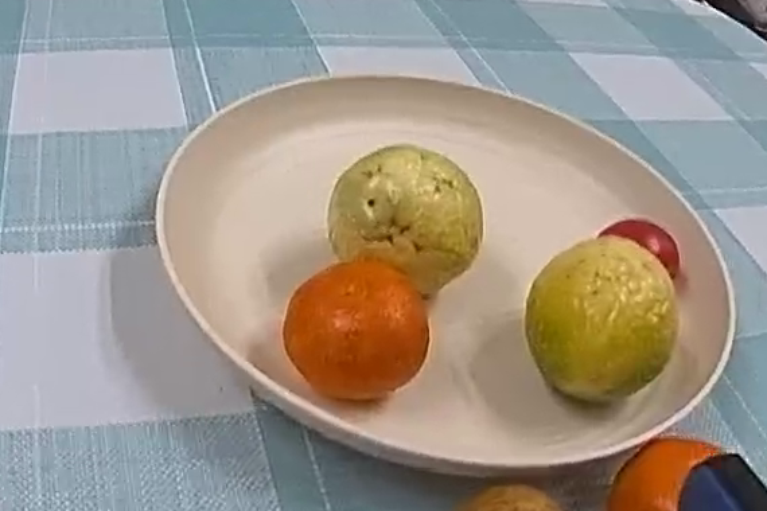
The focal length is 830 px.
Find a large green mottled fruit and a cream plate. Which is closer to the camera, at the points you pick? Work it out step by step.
Large green mottled fruit: at (404, 206), depth ≈ 24.3 cm
Cream plate: at (238, 218), depth ≈ 29.4 cm
Comparison: 24.3 < 29.4
Closer: large green mottled fruit
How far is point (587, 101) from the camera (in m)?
0.42
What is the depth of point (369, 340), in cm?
21.9
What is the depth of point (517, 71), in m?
0.44
